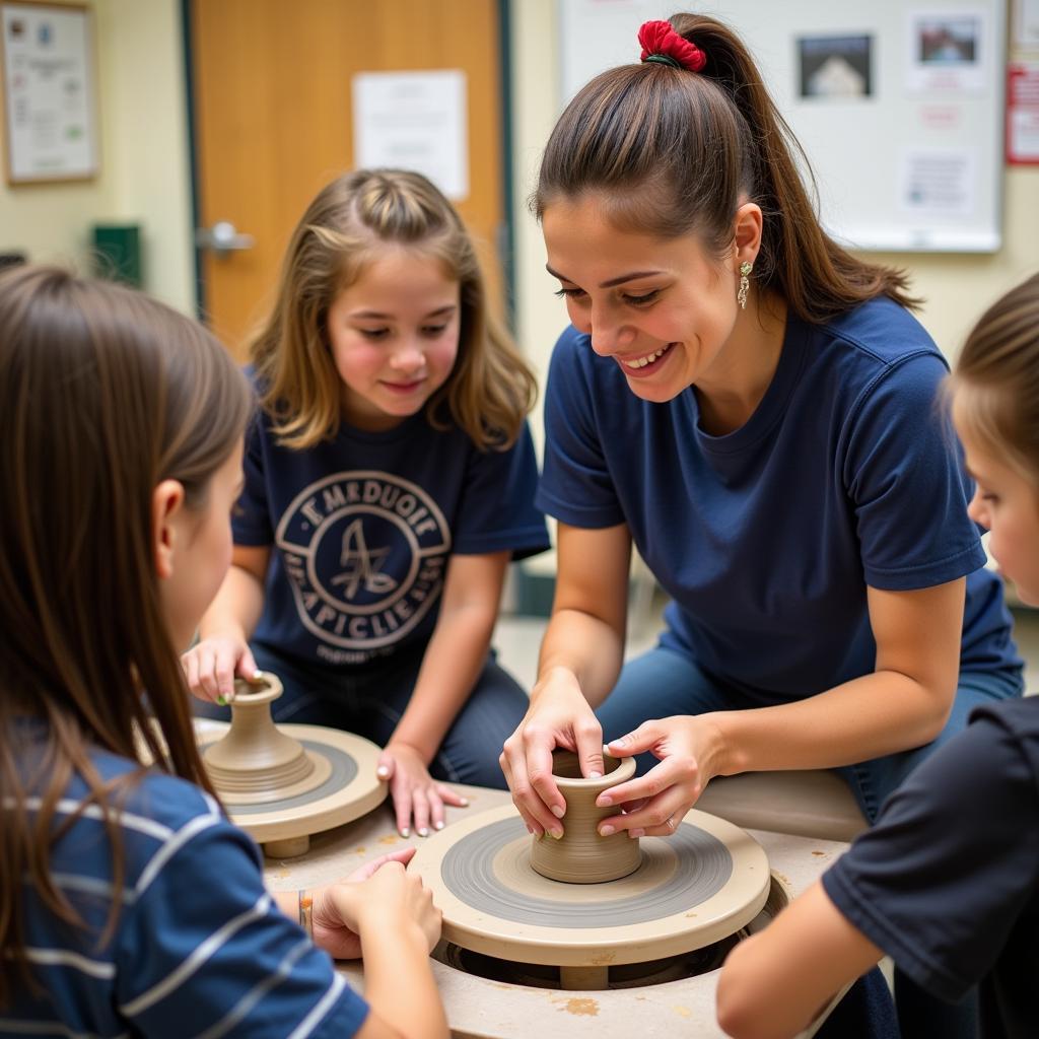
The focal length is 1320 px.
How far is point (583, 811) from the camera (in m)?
1.314
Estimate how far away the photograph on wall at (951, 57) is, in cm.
361.7
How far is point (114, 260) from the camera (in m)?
4.695
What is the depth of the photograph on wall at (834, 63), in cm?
371.9
